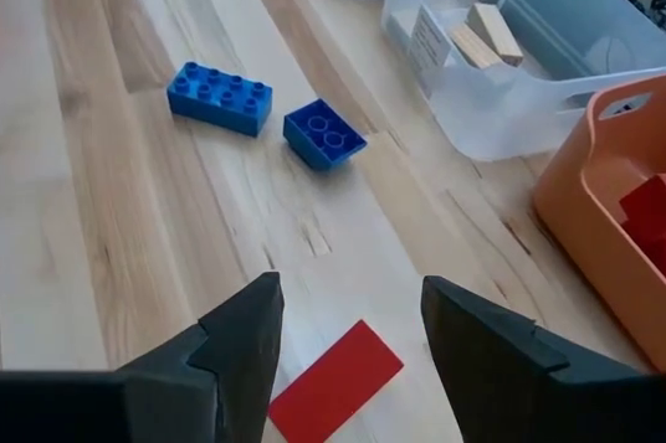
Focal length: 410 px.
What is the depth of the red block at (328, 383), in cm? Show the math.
Real size: about 2.9 cm
Edge pixels: (312, 366), (355, 412)
Apparent size = sqrt((355 - 312)^2 + (412 - 366)^2) = 63 px
Depth = focal length * real size / apparent size = 410 * 2.9 / 63 = 18.9 cm
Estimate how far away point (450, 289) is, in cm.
9.3
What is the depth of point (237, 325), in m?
0.074
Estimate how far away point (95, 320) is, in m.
0.206
